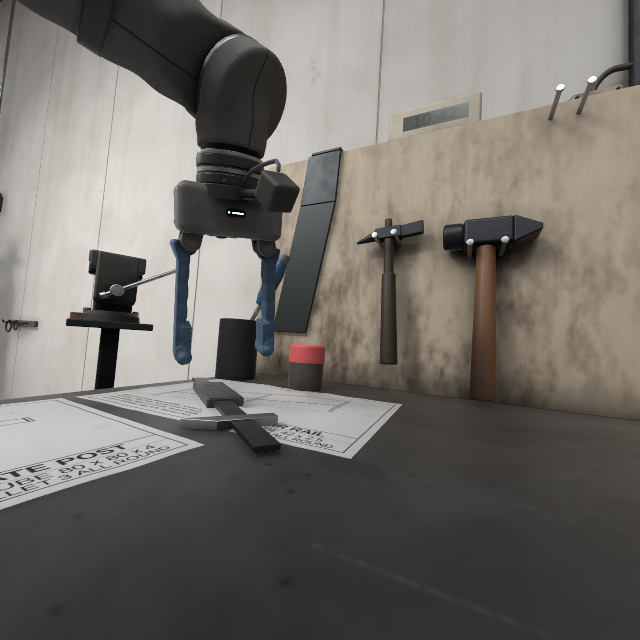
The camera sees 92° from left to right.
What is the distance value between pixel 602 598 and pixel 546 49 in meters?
1.206

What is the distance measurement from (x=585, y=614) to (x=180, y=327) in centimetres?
31.7

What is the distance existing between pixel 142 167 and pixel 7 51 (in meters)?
2.110

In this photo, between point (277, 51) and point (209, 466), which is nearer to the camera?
point (209, 466)

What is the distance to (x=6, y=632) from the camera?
7.3cm

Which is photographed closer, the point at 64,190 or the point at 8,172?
the point at 64,190

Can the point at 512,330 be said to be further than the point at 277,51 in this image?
No

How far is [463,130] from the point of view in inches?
19.43

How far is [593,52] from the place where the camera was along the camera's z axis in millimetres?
776

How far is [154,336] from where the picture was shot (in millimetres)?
1395

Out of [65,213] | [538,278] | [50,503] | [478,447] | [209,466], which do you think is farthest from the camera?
[65,213]

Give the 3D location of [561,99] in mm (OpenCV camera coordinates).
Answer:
(628, -573, 797)

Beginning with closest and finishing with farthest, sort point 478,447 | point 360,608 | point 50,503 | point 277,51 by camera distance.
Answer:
point 360,608, point 50,503, point 478,447, point 277,51

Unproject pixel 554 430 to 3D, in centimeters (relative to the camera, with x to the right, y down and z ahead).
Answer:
(23.2, 10.9, 30.3)

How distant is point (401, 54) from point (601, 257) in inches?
38.88

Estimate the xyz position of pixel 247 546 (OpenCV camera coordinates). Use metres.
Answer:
(-0.026, 0.080, 0.108)

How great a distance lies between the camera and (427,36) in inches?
38.05

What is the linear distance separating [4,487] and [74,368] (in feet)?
6.321

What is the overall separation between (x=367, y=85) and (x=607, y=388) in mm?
1117

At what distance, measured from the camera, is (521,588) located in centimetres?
9.7

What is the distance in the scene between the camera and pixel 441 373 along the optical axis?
476 mm

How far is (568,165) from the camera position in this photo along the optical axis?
16.89 inches

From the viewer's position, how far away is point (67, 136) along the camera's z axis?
74.84 inches
